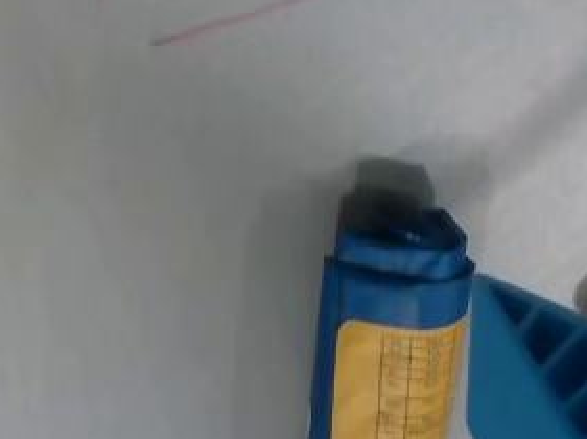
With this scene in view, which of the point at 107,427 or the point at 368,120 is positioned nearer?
the point at 368,120

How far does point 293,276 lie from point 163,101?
0.062 meters

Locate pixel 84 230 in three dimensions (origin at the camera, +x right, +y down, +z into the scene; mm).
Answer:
(-57, 3, 342)

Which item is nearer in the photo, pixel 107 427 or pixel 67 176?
pixel 67 176

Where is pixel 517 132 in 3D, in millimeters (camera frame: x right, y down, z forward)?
(59, -23, 341)

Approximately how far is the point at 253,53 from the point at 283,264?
6.0 centimetres

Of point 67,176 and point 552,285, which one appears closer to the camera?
point 67,176

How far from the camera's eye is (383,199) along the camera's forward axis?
34.5cm

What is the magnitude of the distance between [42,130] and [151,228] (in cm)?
4.0

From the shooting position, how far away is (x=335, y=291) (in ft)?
1.088

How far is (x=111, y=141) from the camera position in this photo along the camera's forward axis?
0.333 metres

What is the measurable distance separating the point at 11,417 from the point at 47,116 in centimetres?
9.3

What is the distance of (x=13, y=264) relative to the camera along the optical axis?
344 mm

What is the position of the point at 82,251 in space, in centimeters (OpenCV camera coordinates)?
(-5.8, 0.9, 34.4)

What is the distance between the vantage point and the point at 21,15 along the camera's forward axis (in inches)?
12.54

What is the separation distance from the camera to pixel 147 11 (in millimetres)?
321

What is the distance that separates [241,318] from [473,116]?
0.085m

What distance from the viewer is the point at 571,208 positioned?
1.151ft

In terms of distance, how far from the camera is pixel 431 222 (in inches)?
13.20

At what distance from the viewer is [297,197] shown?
13.51 inches
